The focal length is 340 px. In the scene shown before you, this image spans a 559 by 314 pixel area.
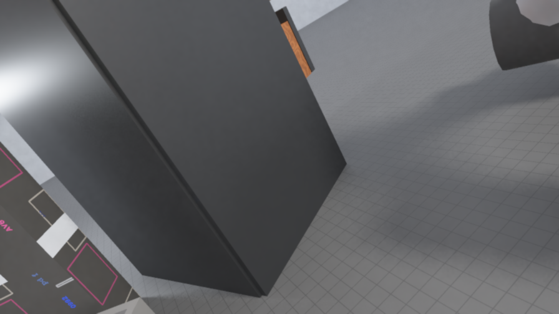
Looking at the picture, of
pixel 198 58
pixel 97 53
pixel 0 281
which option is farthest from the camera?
pixel 0 281

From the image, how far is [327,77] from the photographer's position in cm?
109.8

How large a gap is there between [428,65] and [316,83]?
1.331ft

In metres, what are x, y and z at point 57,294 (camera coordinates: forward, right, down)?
(0.408, -0.268, 0.166)

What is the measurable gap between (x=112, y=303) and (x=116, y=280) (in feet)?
0.114

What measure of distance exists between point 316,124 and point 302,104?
39 millimetres

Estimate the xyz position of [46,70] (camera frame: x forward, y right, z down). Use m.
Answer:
(0.320, -0.220, -0.082)

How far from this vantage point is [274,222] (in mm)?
402

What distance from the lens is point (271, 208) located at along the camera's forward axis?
40.0 centimetres

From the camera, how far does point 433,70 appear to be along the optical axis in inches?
28.06

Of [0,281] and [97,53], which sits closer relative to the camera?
[97,53]

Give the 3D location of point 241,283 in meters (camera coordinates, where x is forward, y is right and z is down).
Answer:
(0.382, -0.043, 0.143)

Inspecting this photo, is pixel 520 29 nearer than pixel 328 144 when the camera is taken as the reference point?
Yes

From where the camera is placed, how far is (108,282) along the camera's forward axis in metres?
0.453

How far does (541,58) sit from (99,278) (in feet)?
2.052

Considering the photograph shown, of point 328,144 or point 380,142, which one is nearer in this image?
point 328,144

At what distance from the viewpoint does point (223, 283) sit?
40.8 cm

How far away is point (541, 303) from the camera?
0.240m

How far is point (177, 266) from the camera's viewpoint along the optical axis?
451 mm

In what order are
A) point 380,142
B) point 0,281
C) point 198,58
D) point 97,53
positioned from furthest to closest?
1. point 380,142
2. point 0,281
3. point 198,58
4. point 97,53

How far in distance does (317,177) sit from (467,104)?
0.871 feet

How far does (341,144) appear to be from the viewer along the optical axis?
619 mm

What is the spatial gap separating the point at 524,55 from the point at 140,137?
1.497 ft
